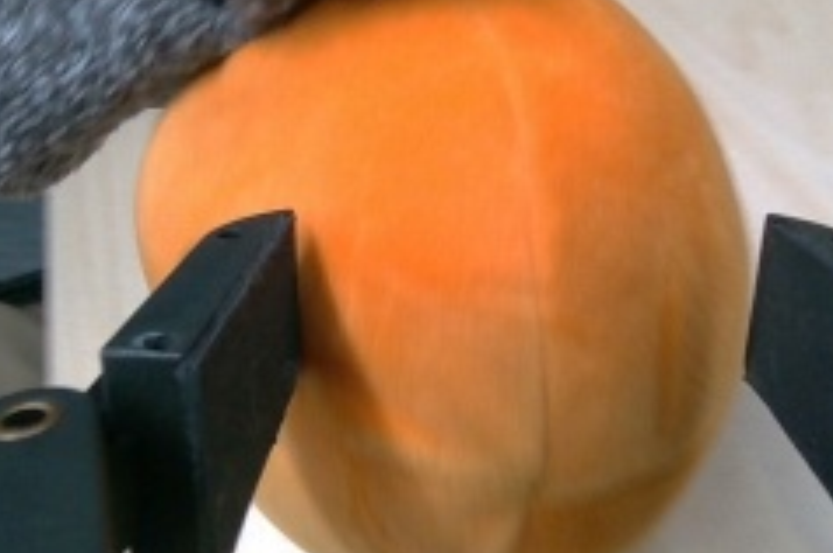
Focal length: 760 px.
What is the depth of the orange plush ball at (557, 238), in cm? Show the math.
Actual span ≈ 6.5 cm
Endpoints: (307, 360), (719, 160)
Span in pixels = sqrt((719 - 307)^2 + (360 - 160)^2) = 458 px
Depth = focal length * actual span / span in pixels = 760 * 6.5 / 458 = 10.8 cm
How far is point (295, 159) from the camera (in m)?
0.122
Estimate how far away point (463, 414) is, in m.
0.108
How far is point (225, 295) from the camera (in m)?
0.075
